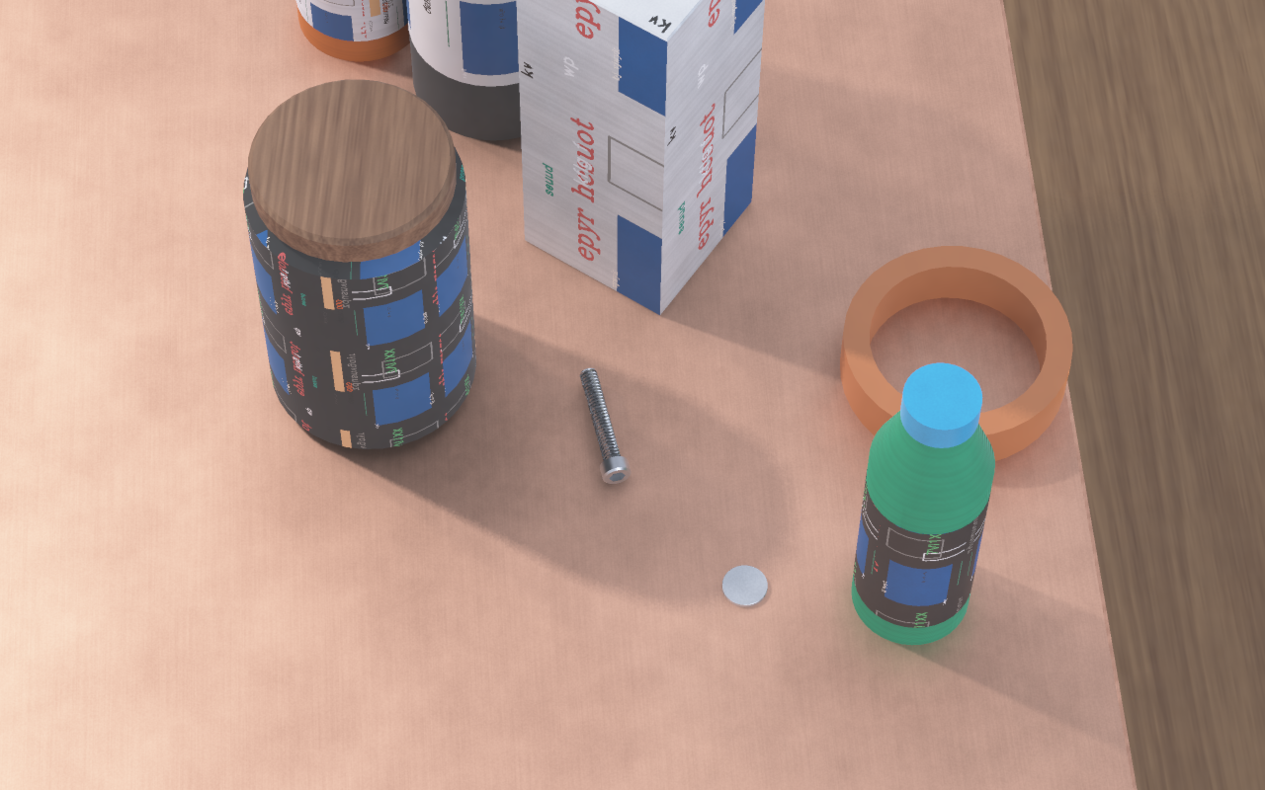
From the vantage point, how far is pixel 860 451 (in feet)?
4.537

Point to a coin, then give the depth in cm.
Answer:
(744,586), 134.5 cm

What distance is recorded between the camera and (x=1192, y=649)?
7.788 feet

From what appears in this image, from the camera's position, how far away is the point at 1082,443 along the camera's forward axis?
2.469 m

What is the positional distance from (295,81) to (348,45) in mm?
29

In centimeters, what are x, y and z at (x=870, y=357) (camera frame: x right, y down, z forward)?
(10.1, -1.6, 138.0)

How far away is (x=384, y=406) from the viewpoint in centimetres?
134.7

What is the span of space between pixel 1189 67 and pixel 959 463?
1.503 m

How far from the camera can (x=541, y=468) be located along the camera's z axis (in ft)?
4.518

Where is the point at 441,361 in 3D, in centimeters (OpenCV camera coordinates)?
(-7.9, -1.4, 134.2)

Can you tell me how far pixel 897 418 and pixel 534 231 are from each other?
0.253 metres

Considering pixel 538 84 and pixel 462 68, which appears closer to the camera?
pixel 538 84

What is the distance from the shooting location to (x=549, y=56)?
1.316m

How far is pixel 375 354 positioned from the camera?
4.308ft

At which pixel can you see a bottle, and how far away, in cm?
(924, 510), 124.2 cm

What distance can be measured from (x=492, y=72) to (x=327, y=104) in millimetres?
154

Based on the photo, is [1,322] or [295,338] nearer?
[295,338]

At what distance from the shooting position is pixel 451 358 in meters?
1.349

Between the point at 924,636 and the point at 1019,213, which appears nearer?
the point at 924,636
